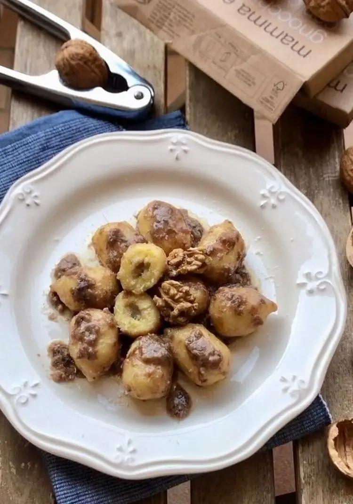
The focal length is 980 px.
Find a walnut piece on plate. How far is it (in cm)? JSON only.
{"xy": [176, 302], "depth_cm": 66.2}
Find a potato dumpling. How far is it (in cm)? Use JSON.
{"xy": [93, 342], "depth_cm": 65.7}
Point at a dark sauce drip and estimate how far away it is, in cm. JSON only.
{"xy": [178, 400], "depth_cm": 67.4}
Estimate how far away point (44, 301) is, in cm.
71.5
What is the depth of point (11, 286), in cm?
70.9
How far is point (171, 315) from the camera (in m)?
0.663
